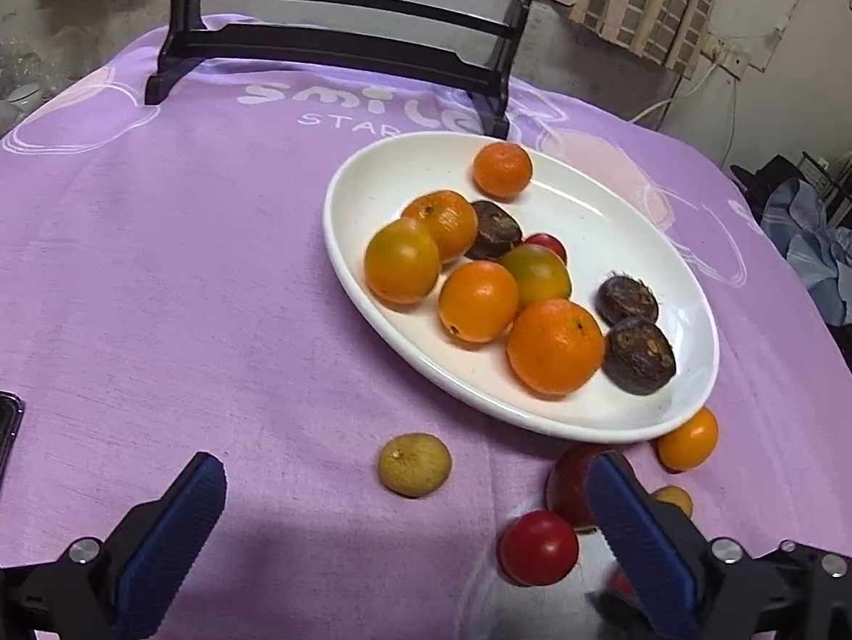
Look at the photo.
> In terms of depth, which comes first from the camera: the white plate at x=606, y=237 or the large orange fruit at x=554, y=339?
Going with the large orange fruit.
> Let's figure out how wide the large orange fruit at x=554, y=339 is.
Around 4.4 centimetres across.
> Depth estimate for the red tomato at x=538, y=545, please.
Roughly 14.4 centimetres from the viewpoint.
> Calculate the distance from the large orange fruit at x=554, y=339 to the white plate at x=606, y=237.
Estimated: 17.9 centimetres.
